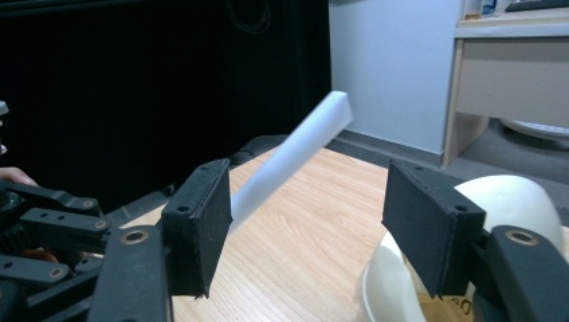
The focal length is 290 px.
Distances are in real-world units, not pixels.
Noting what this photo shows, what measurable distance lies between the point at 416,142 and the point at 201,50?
123.4cm

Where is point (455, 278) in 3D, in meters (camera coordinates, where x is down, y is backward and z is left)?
(0.031, -0.076, -0.045)

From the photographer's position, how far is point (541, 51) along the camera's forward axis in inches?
42.42

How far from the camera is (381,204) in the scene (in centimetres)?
50.0

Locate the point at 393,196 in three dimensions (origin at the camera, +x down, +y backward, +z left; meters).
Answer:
(0.012, -0.101, -0.038)

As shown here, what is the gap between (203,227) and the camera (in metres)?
0.077

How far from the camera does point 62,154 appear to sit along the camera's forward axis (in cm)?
116.4

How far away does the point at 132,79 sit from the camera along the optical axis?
1.242 metres

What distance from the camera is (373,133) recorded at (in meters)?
1.817

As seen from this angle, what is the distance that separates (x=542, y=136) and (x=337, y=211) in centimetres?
165.3

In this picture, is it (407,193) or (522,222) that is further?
(522,222)

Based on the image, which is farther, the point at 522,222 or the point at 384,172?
the point at 384,172

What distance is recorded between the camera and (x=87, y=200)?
7.04 inches

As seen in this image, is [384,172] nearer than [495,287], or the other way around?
[495,287]

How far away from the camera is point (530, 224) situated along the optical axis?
0.155 m

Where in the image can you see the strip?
[295, 157]

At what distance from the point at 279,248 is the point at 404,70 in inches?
53.33

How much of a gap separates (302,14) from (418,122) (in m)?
0.844
